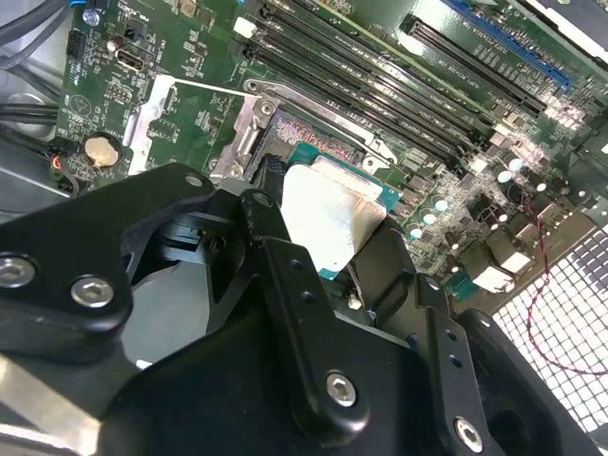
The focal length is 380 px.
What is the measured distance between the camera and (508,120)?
0.215 meters

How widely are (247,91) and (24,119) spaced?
0.145m

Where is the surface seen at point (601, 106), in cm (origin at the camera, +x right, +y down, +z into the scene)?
(17.0, -6.8, 21.1)

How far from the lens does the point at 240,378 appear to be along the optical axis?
6.3cm

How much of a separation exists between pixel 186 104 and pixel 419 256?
19.0cm

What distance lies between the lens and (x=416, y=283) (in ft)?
0.385

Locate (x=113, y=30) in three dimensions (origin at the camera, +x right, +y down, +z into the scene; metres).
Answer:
(-0.099, -0.103, 0.196)

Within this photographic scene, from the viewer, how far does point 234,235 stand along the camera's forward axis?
0.106 m

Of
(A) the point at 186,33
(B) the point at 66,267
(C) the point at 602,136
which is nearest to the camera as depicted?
(B) the point at 66,267

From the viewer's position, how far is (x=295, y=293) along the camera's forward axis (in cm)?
7.7

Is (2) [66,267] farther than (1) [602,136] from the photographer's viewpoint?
No

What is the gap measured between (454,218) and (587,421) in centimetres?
13.1

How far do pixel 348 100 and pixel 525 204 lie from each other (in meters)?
0.126

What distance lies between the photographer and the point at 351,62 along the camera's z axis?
199mm

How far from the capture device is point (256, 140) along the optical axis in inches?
8.84

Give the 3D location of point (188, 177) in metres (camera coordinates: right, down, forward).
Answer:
(-0.031, -0.013, 0.103)

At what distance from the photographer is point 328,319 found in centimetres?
7.5

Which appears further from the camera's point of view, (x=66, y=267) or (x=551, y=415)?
(x=551, y=415)

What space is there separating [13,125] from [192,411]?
0.272 m

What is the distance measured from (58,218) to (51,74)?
0.207m

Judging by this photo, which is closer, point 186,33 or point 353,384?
point 353,384

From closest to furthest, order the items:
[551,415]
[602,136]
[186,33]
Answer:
[551,415]
[186,33]
[602,136]

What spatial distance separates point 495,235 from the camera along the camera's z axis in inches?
10.28
